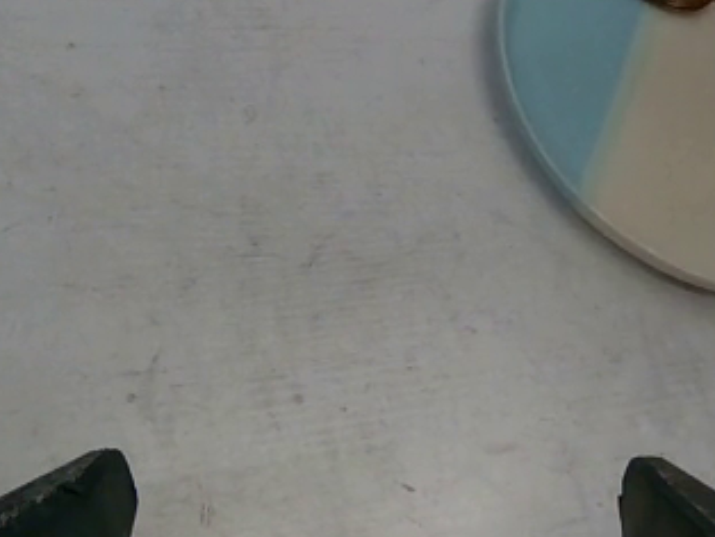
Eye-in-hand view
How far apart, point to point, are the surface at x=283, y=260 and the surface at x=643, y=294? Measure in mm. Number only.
140
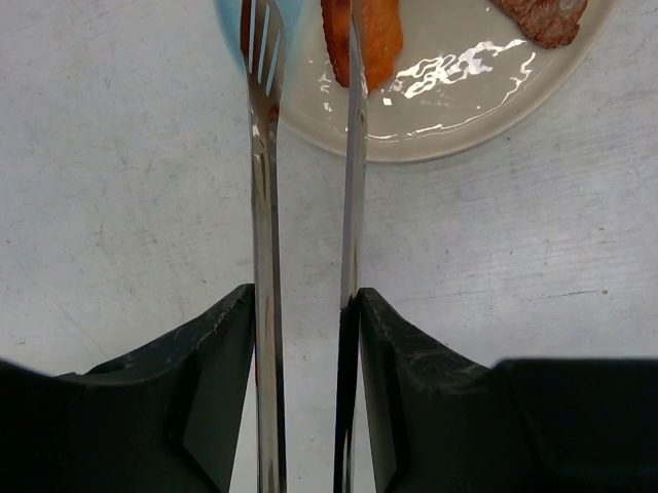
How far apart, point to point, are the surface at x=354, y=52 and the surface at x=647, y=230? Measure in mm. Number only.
175
